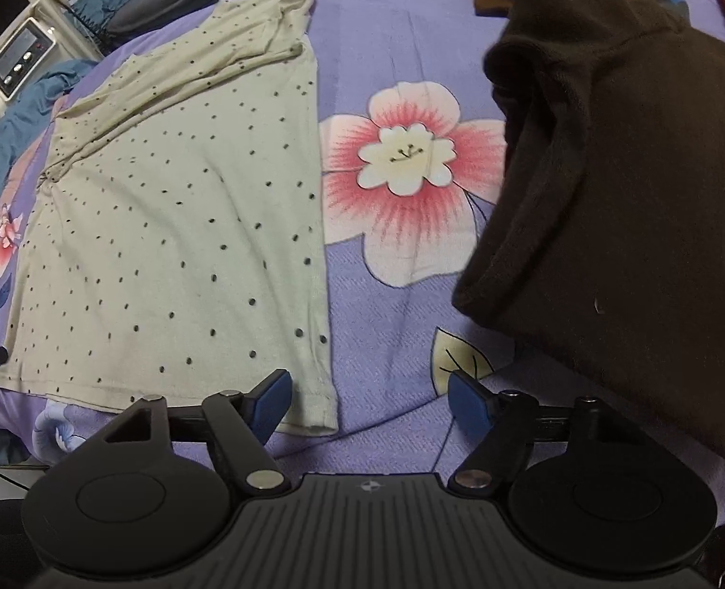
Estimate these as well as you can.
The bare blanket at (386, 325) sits 17.2 cm from the camera.
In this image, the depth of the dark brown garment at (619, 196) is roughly 8.7 cm.
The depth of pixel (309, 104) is 24.9 cm.
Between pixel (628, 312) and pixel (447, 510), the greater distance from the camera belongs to pixel (628, 312).
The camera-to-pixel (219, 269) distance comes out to 20.9 cm.
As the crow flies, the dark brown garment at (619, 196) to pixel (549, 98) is 4.1 cm.
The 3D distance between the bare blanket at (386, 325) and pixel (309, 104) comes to 18.8 cm.
